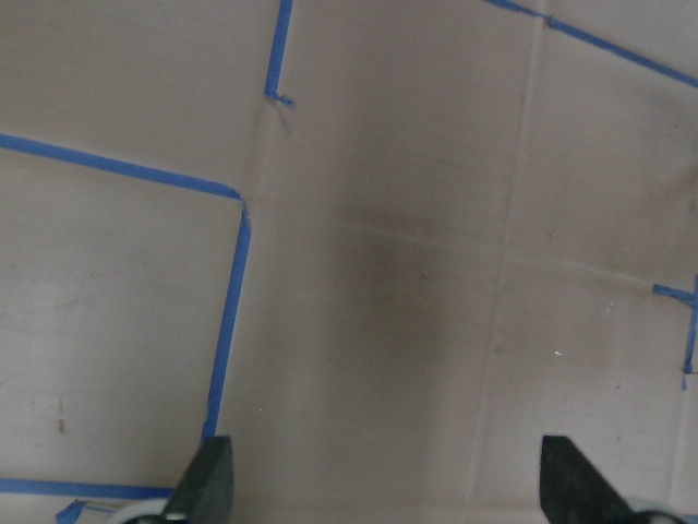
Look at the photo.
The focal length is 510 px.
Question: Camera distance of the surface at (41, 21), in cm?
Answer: 35.8 centimeters

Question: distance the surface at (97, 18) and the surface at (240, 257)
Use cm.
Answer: 20.3 centimeters

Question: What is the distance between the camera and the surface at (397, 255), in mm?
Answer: 441 millimeters

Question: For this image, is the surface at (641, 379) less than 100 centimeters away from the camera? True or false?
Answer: true

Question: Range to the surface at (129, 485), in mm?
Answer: 371 millimeters

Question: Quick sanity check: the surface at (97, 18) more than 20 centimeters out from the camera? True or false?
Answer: true

